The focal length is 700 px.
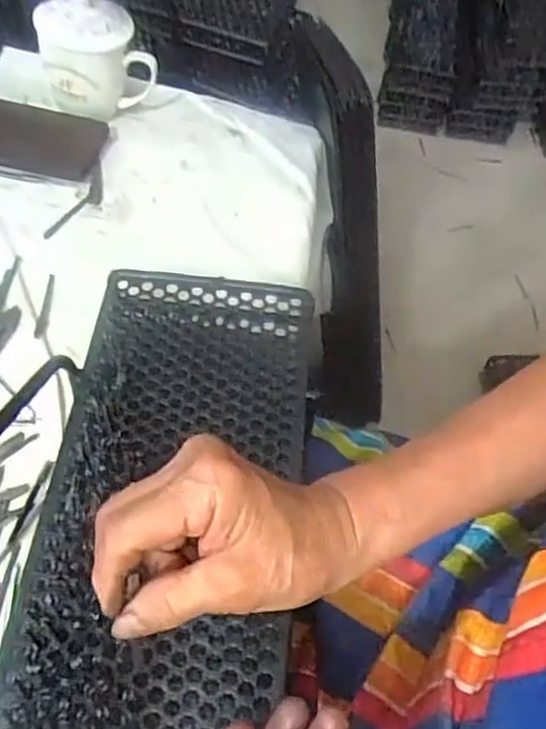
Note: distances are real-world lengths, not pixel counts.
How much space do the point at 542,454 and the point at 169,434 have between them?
217 millimetres

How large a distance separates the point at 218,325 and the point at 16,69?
1.373 ft

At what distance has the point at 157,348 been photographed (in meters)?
0.469

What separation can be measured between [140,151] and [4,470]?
361 mm

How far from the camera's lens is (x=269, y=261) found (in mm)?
622

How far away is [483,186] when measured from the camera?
1714 mm

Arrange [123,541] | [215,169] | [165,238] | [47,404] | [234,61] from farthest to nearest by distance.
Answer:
1. [234,61]
2. [215,169]
3. [165,238]
4. [47,404]
5. [123,541]

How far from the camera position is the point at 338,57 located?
0.703 metres

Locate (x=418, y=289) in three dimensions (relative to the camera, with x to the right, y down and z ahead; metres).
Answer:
(0.297, -0.151, 1.456)

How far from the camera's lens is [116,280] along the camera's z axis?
1.665 ft

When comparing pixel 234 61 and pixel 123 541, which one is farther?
pixel 234 61

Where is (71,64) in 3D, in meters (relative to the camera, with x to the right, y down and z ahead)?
(-0.180, -0.265, 0.646)

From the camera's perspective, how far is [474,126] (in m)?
1.792

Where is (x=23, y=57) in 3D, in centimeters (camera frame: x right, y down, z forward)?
(-25.5, -31.0, 73.8)

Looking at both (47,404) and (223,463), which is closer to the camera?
(223,463)

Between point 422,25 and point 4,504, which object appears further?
point 422,25

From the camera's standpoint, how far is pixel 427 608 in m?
0.410

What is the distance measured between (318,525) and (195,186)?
0.454 metres

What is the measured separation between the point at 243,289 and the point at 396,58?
140.3 cm

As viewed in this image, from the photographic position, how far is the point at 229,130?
73.1 centimetres

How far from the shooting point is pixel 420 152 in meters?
1.727

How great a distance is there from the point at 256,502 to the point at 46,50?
0.549 meters

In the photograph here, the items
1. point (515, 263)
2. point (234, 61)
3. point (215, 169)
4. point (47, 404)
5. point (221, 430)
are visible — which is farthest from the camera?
point (515, 263)
